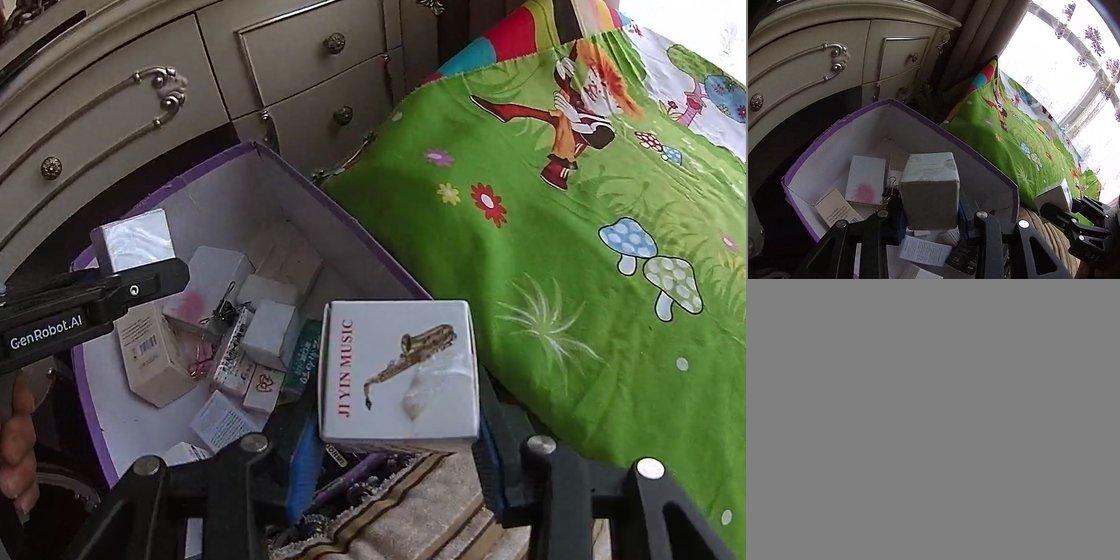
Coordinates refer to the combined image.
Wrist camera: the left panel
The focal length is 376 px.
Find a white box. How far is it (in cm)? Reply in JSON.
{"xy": [400, 371], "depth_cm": 9.4}
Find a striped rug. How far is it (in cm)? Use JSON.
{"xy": [395, 554], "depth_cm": 13.1}
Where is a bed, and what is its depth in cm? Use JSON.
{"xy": [668, 274], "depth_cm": 23.0}
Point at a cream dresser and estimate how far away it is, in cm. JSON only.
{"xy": [199, 79], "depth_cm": 33.7}
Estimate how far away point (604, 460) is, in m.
0.17
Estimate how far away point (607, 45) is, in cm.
37.8
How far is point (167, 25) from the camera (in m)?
0.27
